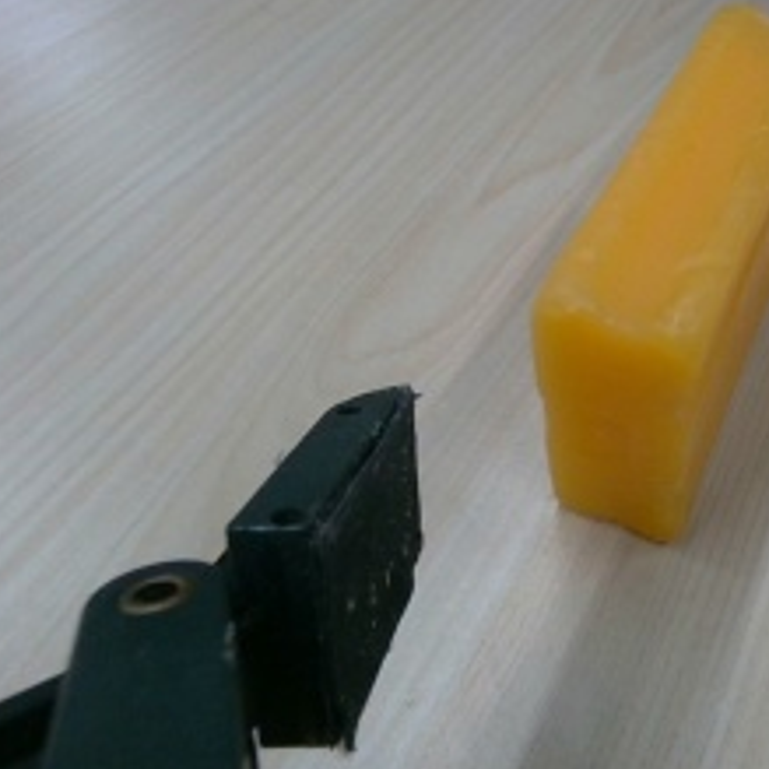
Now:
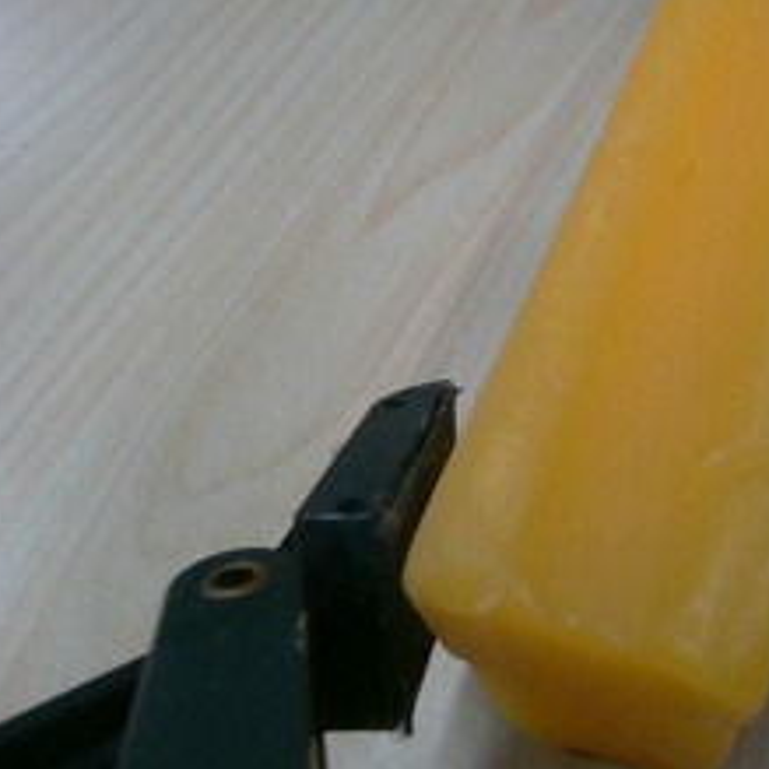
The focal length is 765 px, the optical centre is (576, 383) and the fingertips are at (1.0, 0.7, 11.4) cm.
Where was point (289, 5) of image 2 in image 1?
[425, 52]
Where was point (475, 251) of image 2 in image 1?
[552, 226]
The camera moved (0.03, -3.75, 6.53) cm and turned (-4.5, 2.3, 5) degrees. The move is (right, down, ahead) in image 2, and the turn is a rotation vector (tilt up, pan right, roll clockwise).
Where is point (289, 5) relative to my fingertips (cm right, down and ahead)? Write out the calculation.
Match in image 1: (425, 52)
Lens distortion: small
Corrected for the turn = (425, 52) rotated by (4.5, -2.3, -5) degrees = (354, -9)
Shift in x = 354 - 289 = 65 px
Pixels from centre = 354 - 576 = -222 px
Depth = (focal length * move right - pixels from centre * move ahead) / shift = (765 * 0.03 - (-222) * 6.53) / 65 = (22.95 - (-1449.66)) / 65 = 1472.61 / 65 = 22.7 cm
Right of the camera: about -8.6 cm
Down from the camera: about -11.3 cm
From the fingertips = (right, down, depth) - fingertips = (-8.6, -11.3, 22.7) - (1.0, 0.7, 11.4) = (-9.6, -12.0, 11.3) cm
Between the fingers? no
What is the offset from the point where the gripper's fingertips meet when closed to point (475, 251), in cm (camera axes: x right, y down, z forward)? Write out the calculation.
Match in image 1: (552, 226)
Lens distortion: small
Corrected for the turn = (552, 226) rotated by (4.5, -2.3, -5) degrees = (504, 166)
Shift in y = 166 - 251 = -85 px
Pixels from centre = 166 - 383 = -217 px
Depth = (focal length * move down - pixels from centre * move ahead) / shift = (765 * (-3.75) - (-217) * 6.53) / (-85) = (-2868.75 - (-1417.01)) / (-85) = -1451.74 / (-85) = 17.1 cm
Right of the camera = (x - centre x) * depth / focal length = (475 - 576) * 17.1 / 765 = -2.3 cm
Down from the camera = (y - centre y) * depth / focal length = (251 - 383) * 17.1 / 765 = -3.0 cm
From the fingertips = (right, down, depth) - fingertips = (-2.3, -3.0, 17.1) - (1.0, 0.7, 11.4) = (-3.3, -3.7, 5.7) cm
Between the fingers? no
